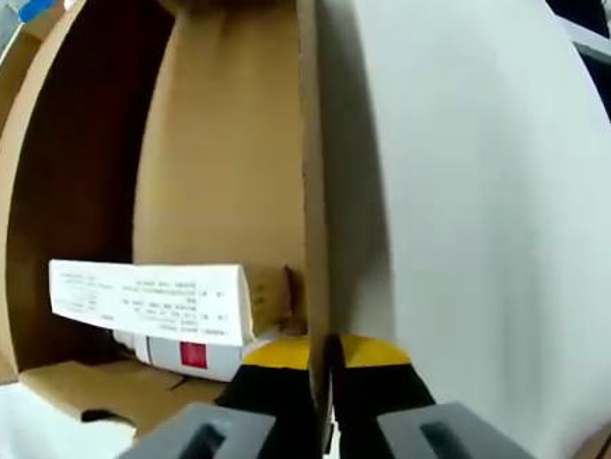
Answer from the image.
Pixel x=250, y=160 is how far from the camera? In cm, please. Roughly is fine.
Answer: roughly 17 centimetres
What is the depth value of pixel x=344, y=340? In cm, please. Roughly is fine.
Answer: roughly 10 centimetres
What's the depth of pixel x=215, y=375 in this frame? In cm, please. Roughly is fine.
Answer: roughly 12 centimetres
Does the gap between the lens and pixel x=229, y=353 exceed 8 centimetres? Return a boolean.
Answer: true
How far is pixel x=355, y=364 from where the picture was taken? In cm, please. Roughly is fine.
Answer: roughly 9 centimetres
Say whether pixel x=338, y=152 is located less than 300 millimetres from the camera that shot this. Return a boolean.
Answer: true
